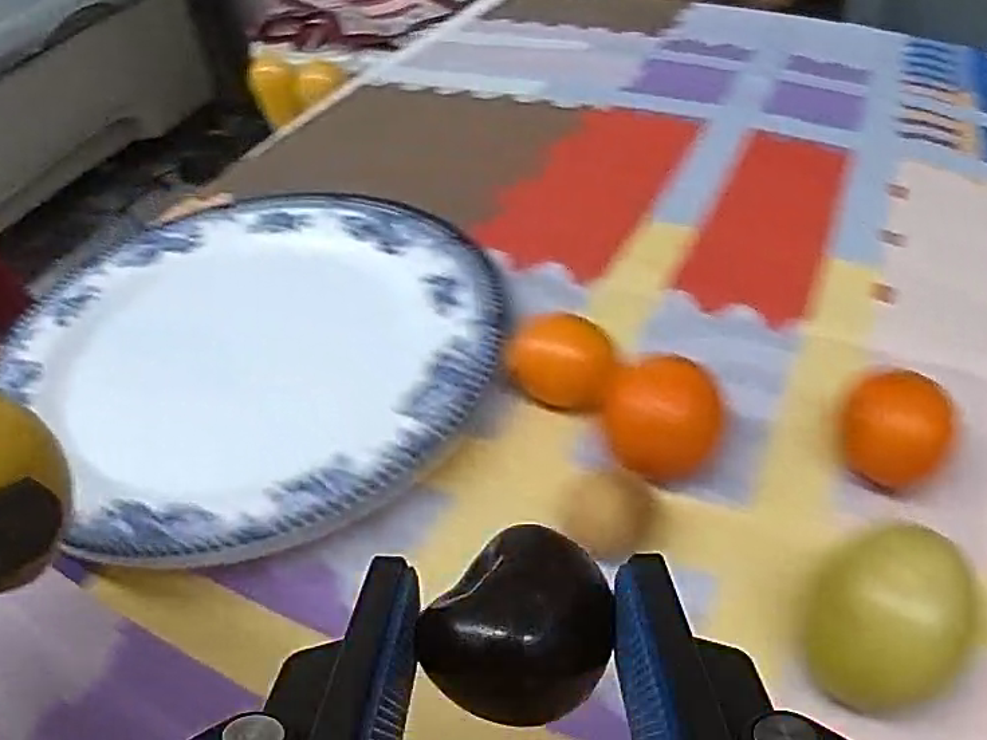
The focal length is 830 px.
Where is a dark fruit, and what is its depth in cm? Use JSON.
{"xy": [520, 641], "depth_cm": 11.0}
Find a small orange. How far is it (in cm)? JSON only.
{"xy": [901, 417], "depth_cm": 23.0}
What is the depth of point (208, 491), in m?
0.256
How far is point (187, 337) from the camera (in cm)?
32.3
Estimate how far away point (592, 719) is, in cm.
19.7
